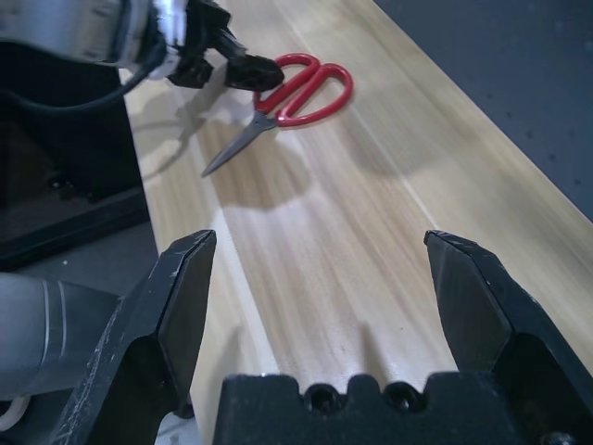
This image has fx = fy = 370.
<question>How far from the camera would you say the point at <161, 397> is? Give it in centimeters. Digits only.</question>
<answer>8.6</answer>
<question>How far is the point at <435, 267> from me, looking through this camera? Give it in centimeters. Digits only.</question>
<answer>11.7</answer>
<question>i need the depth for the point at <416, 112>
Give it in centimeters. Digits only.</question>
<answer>32.3</answer>
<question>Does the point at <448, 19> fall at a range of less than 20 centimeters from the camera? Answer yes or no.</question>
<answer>No.</answer>
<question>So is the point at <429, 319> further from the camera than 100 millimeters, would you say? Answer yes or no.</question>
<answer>Yes.</answer>
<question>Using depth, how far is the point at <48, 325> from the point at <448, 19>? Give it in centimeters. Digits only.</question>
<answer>41.5</answer>
